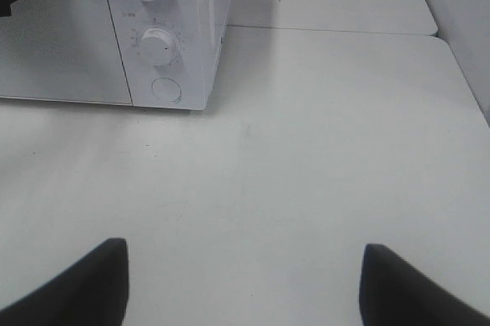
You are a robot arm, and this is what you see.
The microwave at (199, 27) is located 36 cm from the end effector's fingertips.
